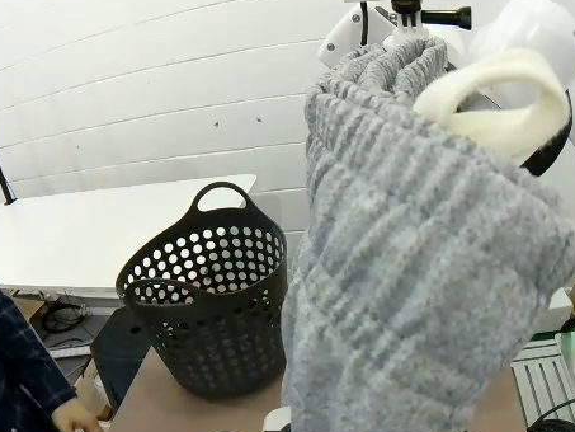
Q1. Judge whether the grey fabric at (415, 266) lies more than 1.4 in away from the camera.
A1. yes

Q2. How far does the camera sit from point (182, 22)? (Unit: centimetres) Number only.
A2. 158.1

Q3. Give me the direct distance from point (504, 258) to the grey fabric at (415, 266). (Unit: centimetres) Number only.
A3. 1.4

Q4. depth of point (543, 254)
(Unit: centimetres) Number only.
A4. 6.0

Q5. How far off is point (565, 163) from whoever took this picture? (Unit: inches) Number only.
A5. 61.7

